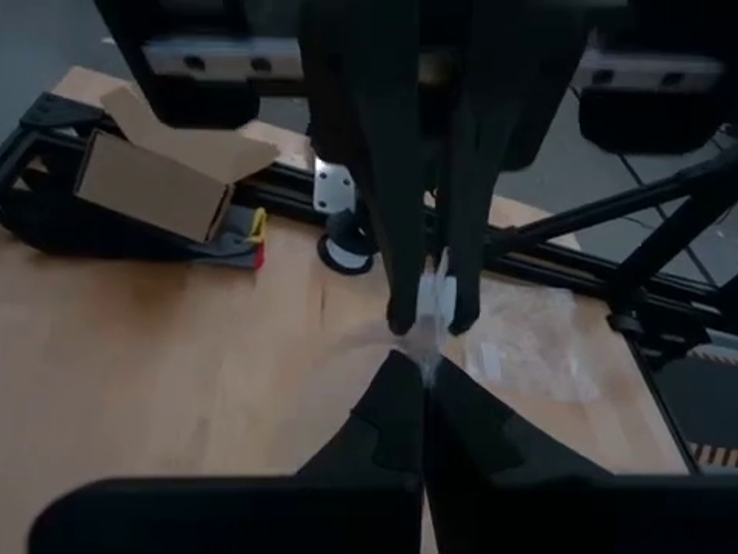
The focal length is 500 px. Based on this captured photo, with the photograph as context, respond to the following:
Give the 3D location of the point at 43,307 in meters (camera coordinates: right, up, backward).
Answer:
(-0.255, -0.024, -0.389)

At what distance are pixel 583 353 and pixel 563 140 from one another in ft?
9.793

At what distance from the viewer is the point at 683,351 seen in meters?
0.767

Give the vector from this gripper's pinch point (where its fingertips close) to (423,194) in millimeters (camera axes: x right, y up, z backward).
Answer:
(2, 40, -11)

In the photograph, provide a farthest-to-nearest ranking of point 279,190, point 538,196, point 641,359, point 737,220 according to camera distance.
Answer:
1. point 737,220
2. point 538,196
3. point 641,359
4. point 279,190

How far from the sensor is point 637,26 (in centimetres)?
13.8

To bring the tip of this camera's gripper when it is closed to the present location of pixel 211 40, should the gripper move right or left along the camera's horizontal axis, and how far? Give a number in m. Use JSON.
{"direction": "left", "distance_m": 0.056}

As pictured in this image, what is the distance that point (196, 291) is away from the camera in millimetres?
455

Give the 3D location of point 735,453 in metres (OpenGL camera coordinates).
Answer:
(1.263, -0.607, -1.678)

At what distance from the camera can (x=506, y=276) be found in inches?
25.47

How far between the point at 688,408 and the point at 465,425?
2.083 metres

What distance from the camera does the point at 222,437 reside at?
373mm

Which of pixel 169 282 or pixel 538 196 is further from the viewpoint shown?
pixel 538 196

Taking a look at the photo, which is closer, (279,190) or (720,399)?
(279,190)

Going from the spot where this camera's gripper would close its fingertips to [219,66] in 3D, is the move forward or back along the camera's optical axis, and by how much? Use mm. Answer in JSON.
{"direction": "forward", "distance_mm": 40}

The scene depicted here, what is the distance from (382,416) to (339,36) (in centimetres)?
9.1

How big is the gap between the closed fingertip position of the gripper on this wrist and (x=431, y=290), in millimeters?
20

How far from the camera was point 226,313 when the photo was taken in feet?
1.480

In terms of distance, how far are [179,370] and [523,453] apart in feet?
1.245

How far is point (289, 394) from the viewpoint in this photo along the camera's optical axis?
41.8cm

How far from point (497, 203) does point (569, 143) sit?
285.3cm

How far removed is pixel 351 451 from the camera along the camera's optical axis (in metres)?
0.063

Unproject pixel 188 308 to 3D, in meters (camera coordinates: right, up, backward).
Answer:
(-0.159, -0.028, -0.438)

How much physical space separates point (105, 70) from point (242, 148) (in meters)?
1.701

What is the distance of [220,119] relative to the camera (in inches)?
6.85

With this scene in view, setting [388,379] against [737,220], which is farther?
[737,220]

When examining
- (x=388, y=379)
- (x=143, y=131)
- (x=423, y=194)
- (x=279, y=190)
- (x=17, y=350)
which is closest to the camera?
(x=388, y=379)
